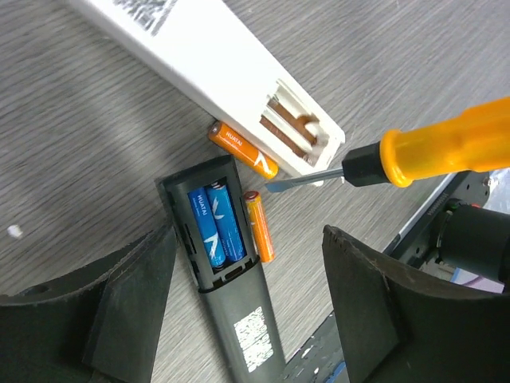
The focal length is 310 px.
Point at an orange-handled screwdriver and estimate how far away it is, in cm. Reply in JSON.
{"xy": [472, 141], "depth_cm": 7.7}
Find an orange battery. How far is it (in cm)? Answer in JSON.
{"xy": [224, 136], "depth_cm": 14.9}
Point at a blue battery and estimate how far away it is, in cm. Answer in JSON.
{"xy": [201, 207], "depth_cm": 14.6}
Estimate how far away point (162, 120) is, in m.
0.140
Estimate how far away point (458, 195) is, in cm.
31.8
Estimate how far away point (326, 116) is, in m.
0.172
